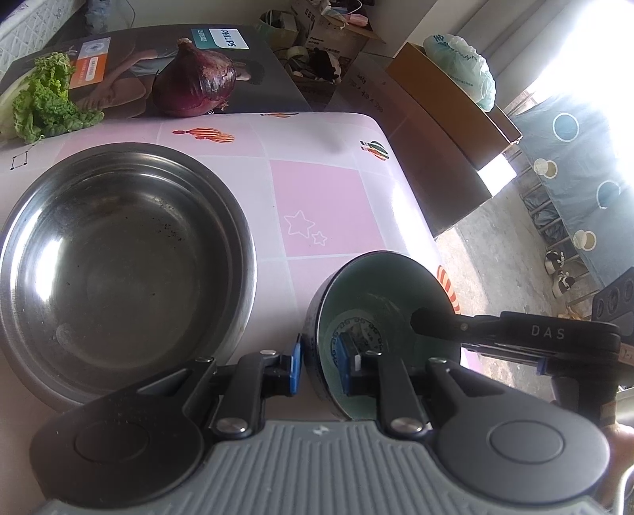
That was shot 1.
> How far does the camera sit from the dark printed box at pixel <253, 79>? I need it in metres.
0.390 metres
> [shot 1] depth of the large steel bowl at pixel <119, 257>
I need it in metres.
0.165 metres
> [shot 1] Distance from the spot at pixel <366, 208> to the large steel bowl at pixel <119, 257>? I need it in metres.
0.227 metres
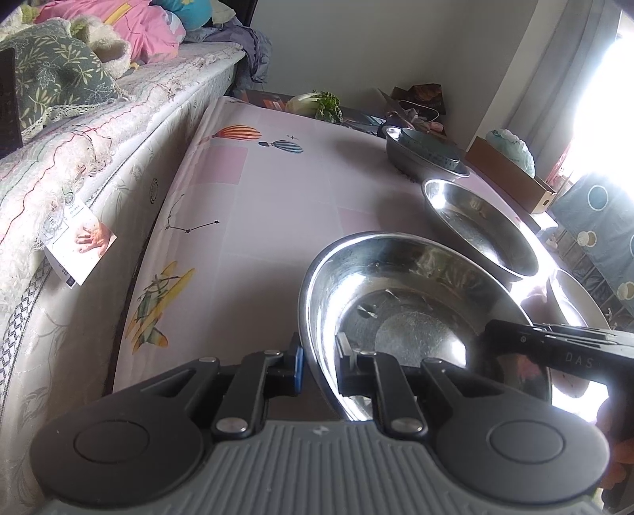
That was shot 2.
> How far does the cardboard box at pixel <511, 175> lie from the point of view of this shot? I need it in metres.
0.941 metres
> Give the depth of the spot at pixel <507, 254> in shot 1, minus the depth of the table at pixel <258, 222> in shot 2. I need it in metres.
1.090 metres
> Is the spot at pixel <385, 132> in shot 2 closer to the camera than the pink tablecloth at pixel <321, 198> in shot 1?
no
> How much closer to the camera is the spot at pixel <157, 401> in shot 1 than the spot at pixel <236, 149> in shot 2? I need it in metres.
0.280 metres
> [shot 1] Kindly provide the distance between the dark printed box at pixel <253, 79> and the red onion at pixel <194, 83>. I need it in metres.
0.178 metres
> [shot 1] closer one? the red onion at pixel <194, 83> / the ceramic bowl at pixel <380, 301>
the ceramic bowl
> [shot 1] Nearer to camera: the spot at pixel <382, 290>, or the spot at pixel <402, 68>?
the spot at pixel <382, 290>
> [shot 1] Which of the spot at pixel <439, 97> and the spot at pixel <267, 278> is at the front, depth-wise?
the spot at pixel <267, 278>
